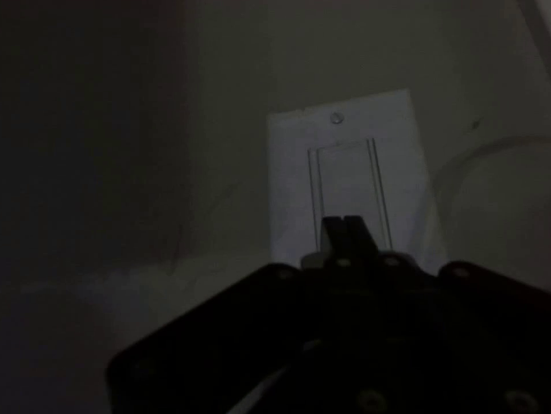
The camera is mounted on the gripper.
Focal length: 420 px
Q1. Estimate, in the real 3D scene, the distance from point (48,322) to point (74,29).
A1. approximately 21.2cm

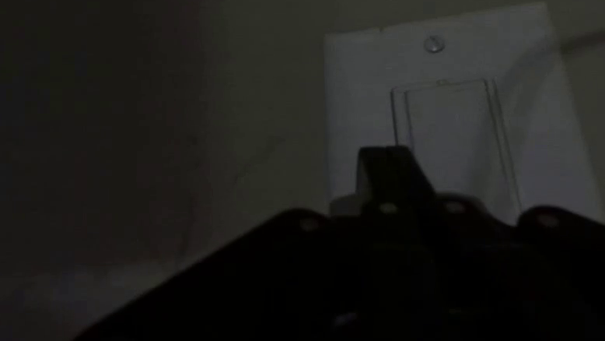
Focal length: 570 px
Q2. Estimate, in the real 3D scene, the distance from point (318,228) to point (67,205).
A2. approximately 12.9cm

